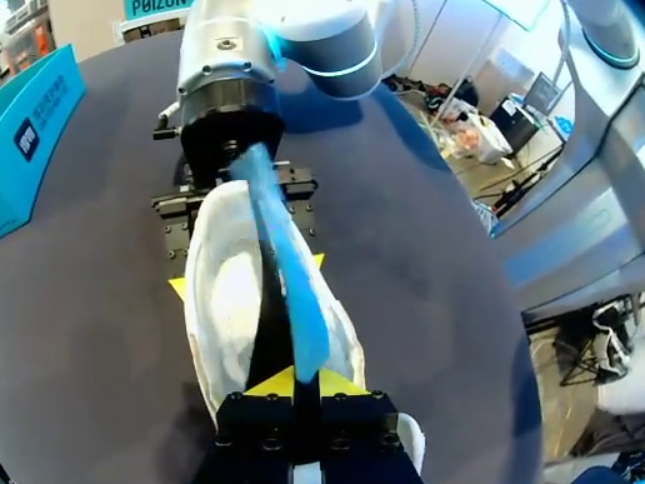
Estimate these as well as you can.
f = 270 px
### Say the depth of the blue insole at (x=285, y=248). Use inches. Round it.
5 in.

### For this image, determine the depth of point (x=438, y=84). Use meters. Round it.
2.15 m.

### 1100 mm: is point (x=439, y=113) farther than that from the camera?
Yes.

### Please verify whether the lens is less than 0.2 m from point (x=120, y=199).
No.

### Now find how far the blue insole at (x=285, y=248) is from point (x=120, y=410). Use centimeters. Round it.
22 cm.

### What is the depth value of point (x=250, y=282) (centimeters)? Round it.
14 cm.

